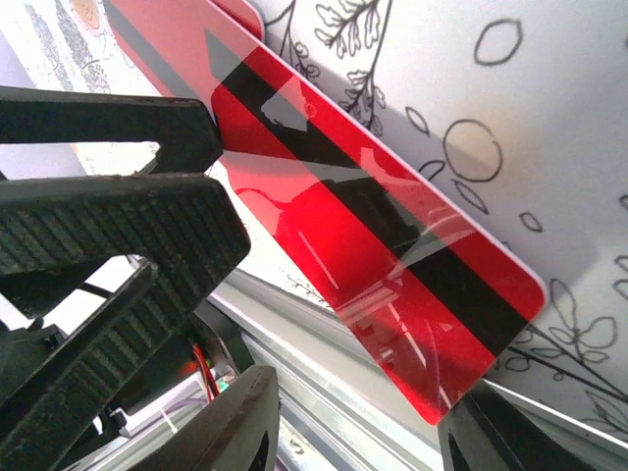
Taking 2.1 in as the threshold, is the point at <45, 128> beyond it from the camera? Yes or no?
yes
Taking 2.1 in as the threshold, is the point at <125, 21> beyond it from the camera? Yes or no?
yes
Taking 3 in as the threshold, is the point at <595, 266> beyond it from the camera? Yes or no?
no
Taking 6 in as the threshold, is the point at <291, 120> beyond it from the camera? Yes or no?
no
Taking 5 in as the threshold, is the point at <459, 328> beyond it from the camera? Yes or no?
no
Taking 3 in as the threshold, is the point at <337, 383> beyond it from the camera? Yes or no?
yes
